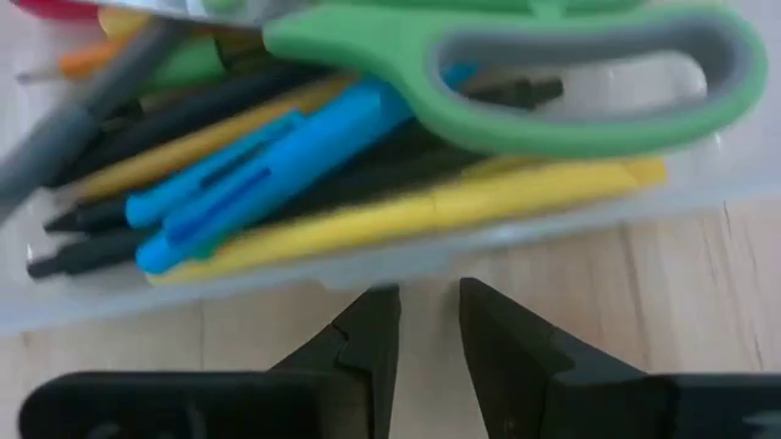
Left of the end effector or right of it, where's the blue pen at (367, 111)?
left

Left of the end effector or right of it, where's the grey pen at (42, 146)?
left

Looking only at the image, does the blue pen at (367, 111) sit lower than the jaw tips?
no

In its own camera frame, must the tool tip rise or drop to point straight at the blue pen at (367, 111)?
up

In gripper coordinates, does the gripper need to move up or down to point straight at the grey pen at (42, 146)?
up

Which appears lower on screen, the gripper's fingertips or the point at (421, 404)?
the point at (421, 404)

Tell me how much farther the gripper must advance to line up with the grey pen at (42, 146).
approx. 1.0 cm

